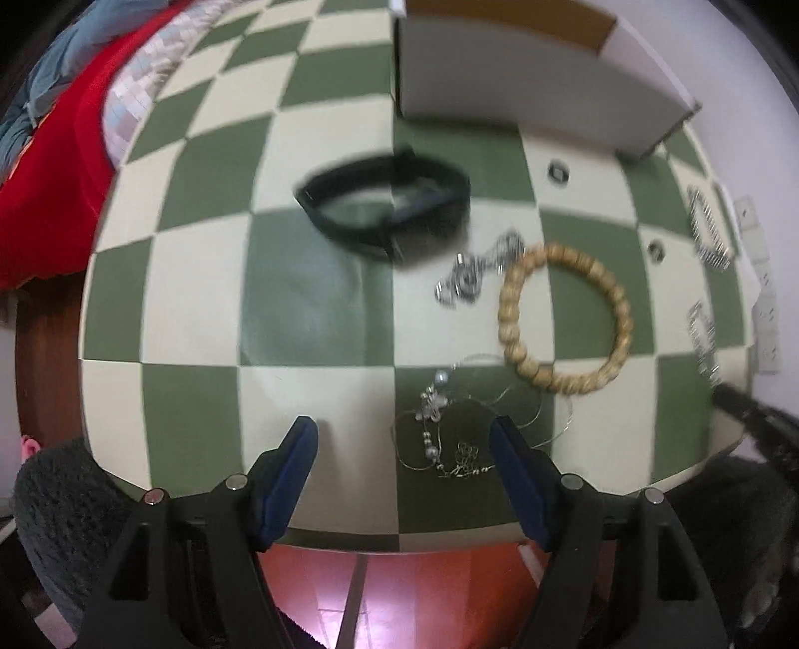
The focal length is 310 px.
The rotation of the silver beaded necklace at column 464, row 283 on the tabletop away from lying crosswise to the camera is 44 deg.
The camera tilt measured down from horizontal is 83 deg.
